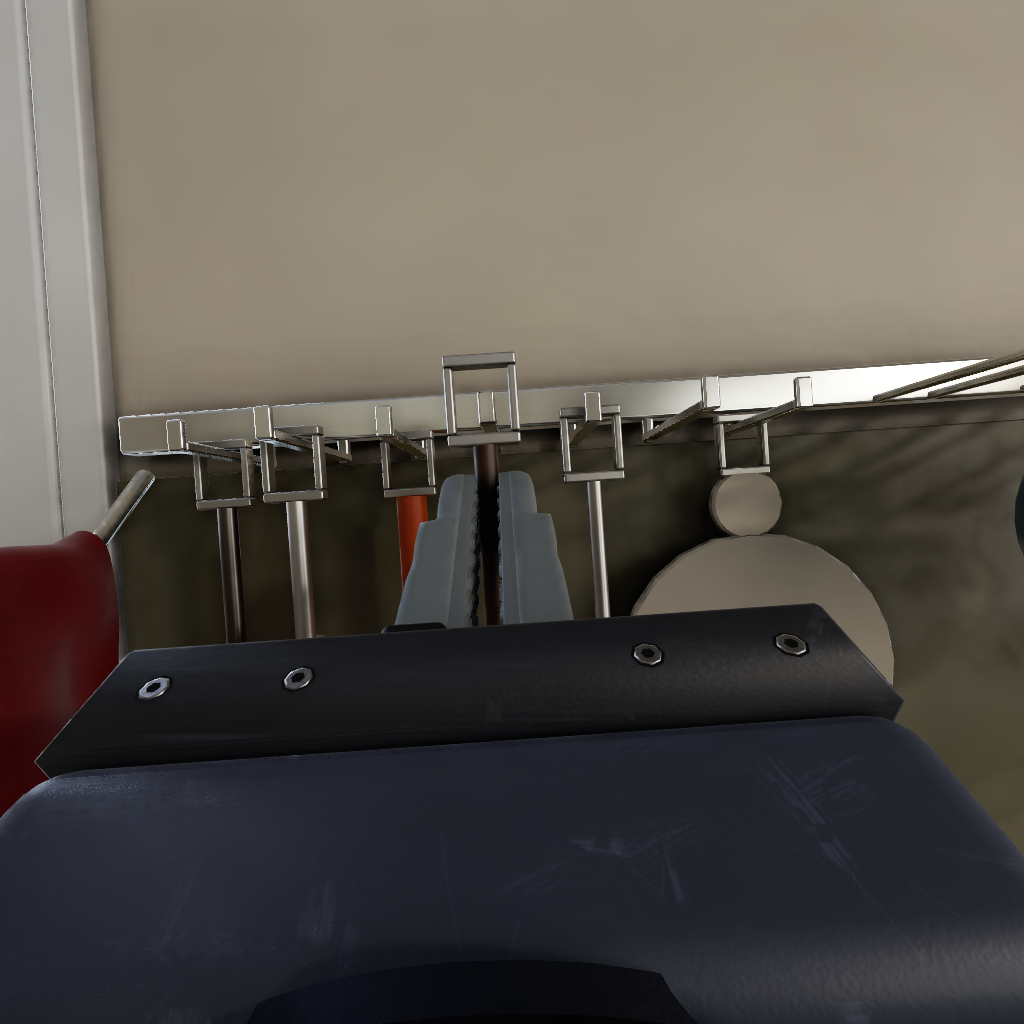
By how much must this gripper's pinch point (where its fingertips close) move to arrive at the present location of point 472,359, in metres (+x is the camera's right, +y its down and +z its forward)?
(-0.005, -0.045, -0.005)

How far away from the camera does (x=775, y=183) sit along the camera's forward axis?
0.874 ft

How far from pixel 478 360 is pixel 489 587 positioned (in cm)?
7.4

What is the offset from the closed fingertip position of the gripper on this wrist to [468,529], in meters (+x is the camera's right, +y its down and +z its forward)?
(-0.004, 0.009, -0.035)

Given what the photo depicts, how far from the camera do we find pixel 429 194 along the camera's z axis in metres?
0.268

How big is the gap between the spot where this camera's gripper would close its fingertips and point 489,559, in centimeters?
2.0

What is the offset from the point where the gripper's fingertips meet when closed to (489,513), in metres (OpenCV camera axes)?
(0.000, 0.005, -0.005)

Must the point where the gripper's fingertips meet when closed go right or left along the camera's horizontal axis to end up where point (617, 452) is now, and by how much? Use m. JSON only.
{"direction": "right", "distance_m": 0.049}

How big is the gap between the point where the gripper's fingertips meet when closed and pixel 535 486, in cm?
10.1

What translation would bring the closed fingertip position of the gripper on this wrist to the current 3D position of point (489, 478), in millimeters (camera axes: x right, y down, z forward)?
(0, -7, -5)

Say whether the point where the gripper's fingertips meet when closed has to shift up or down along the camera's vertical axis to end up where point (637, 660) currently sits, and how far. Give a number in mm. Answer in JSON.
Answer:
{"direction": "down", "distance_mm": 25}

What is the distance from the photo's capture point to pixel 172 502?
0.865ft

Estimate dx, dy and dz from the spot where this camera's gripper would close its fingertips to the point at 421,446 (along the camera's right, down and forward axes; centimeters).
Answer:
(-3.9, -3.0, 9.0)

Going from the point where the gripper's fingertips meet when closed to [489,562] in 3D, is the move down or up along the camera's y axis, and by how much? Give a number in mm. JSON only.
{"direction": "down", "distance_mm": 21}

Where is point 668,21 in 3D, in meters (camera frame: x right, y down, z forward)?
(0.086, -0.268, 0.266)

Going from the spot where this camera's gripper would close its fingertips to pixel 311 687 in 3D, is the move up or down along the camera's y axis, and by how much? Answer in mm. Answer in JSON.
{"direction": "down", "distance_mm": 29}

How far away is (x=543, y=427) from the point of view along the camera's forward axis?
25.6 centimetres

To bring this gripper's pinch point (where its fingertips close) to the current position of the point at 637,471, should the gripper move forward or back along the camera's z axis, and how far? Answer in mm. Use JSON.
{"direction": "forward", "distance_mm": 98}
